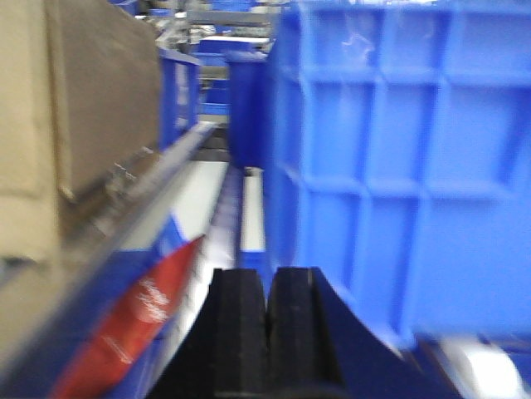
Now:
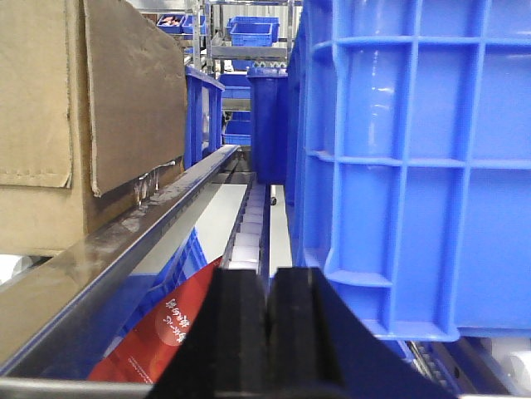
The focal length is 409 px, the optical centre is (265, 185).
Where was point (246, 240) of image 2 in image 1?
[220, 235]
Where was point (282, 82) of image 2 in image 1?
[260, 68]
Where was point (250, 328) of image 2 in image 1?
on the gripper
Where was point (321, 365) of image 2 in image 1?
on the gripper
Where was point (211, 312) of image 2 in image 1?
on the gripper
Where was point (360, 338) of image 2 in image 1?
on the gripper
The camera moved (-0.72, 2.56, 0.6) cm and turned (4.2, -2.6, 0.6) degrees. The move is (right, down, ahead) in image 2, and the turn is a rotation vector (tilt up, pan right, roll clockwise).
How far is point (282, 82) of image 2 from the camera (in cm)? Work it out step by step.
Same point in image 1: (260, 68)
Lens distortion: small
Corrected for the turn = (260, 68) rotated by (-4.2, 2.6, -0.6) degrees = (277, 100)
Shift in y = 100 - 82 = 18 px
Pixels from centre = 100 - 185 = -85 px
Depth = (focal length * move down - pixels from centre * move ahead) / shift = (409 * 2.56 - (-85) * 0.6) / 18 = (1047.04 - (-51)) / 18 = 1098.04 / 18 = 61.0 cm
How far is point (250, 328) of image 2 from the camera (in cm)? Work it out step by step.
Same point in image 1: it moves with the camera, so can't triangulate
Estimated depth ≈ 8.3 cm
